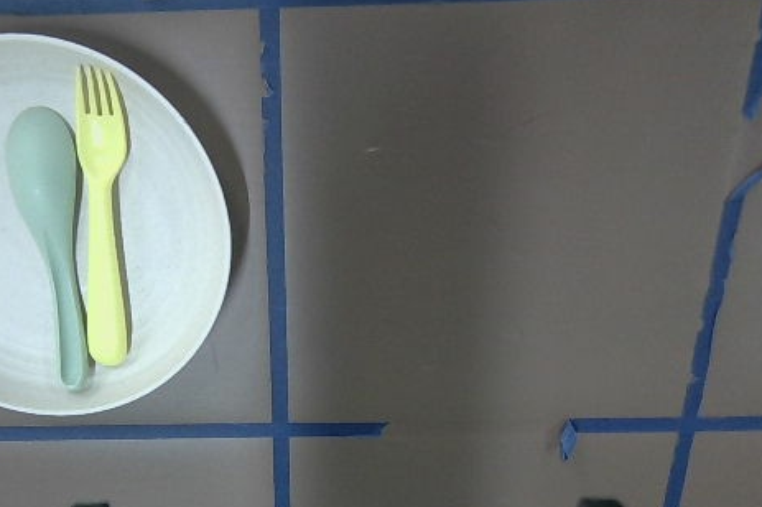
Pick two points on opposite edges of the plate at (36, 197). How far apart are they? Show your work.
Real span: about 19.7 cm
Edge pixels: (36, 35), (36, 413)
Apparent span = 413 - 35 = 378 px
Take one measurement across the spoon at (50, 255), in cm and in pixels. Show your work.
Real span: about 14.6 cm
Edge pixels: (35, 107), (63, 382)
Apparent span = sqrt((63 - 35)^2 + (382 - 107)^2) = 276 px
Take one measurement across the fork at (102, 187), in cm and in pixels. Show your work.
Real span: about 15.4 cm
Edge pixels: (102, 69), (102, 364)
Apparent span = 364 - 69 = 295 px
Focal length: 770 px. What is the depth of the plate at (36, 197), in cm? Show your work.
Depth = focal length * real span / apparent span = 770 * 19.7 / 378 = 40.1 cm
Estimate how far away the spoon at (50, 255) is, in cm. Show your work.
Depth = focal length * real span / apparent span = 770 * 14.6 / 276 = 40.7 cm
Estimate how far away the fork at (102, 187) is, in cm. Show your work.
Depth = focal length * real span / apparent span = 770 * 15.4 / 295 = 40.2 cm
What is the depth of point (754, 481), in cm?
46.2
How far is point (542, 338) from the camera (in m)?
0.430
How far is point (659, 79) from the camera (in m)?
0.376
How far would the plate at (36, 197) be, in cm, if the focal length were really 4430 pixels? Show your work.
Depth = focal length * real span / apparent span = 4430 * 19.7 / 378 = 230.9 cm
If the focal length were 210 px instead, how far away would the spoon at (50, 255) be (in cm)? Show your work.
Depth = focal length * real span / apparent span = 210 * 14.6 / 276 = 11.1 cm
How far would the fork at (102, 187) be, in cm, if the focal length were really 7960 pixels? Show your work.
Depth = focal length * real span / apparent span = 7960 * 15.4 / 295 = 415.5 cm
